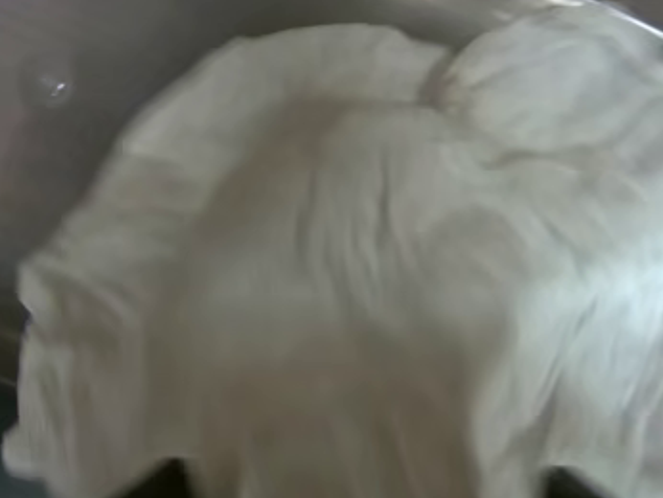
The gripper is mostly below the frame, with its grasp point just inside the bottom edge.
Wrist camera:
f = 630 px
Q1. Work out how far the gripper fingertips are from the crumpled napkin located at (407, 290).
A1. 4.3 centimetres.

